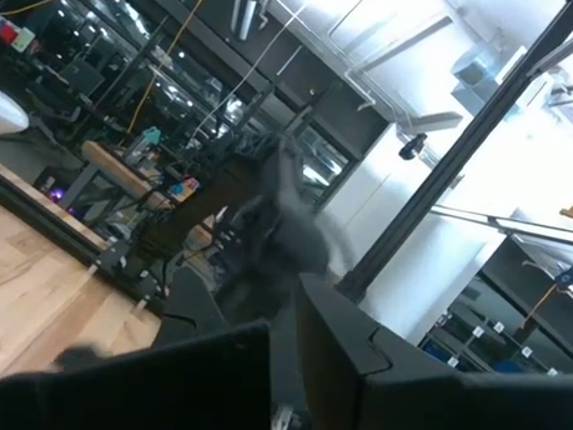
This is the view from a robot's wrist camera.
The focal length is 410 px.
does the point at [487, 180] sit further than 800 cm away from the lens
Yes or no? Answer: no
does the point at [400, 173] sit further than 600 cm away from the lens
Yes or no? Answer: no
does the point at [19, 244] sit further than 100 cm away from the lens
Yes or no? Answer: no
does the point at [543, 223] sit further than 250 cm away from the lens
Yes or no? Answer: yes
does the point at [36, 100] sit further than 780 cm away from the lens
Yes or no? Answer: no
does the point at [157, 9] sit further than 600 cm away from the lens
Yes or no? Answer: no
